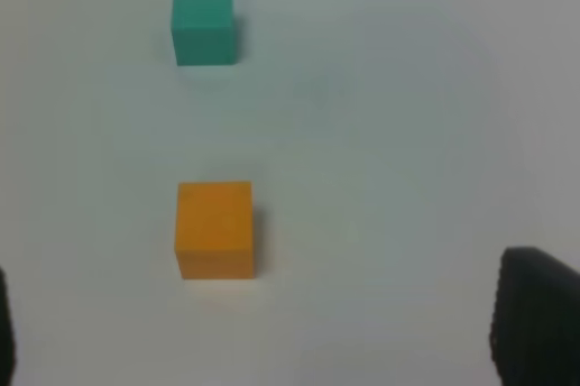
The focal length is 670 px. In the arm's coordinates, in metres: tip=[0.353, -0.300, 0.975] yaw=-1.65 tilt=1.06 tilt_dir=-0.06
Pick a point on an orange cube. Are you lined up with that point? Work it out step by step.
Orange cube: at (213, 229)
Where the gripper would land if it went straight down: below the picture
Gap right in the picture ≈ -0.015 m
Gap up in the picture ≈ 0.122 m
Picture right, in the arm's axes = (cos(yaw), sin(yaw)) = (cos(-1.65), sin(-1.65)) = (-0.079, -0.997)
Picture up, in the arm's axes = (-sin(yaw), cos(yaw)) = (0.997, -0.079)
Move = gap right × picture right + gap up × picture up = -0.015 × (-0.079, -0.997) + 0.122 × (0.997, -0.079) = (0.123, 0.005) m
New position = tip + move = (0.353, -0.300) + (0.123, 0.005) = (0.476, -0.295) m
Distance to move = √(0.123² + 0.005²) = 0.123 m
Lined up (within 0.02 m)? 0.123 ≥ 0.02, so no
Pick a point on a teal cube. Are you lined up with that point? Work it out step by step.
Teal cube: at (204, 25)
Where the gripper would land if it went straight down: below the picture
Gap right in the picture ≈ -0.020 m
Gap up in the picture ≈ 0.272 m
Picture right, in the arm's axes = (cos(yaw), sin(yaw)) = (cos(-1.65), sin(-1.65)) = (-0.079, -0.997)
Picture up, in the arm's axes = (-sin(yaw), cos(yaw)) = (0.997, -0.079)
Move = gap right × picture right + gap up × picture up = -0.020 × (-0.079, -0.997) + 0.272 × (0.997, -0.079) = (0.273, -0.002) m
New position = tip + move = (0.353, -0.300) + (0.273, -0.002) = (0.626, -0.302) m
Distance to move = √(0.273² + (-0.002)²) = 0.273 m
Lined up (within 0.02 m)? 0.273 ≥ 0.02, so no
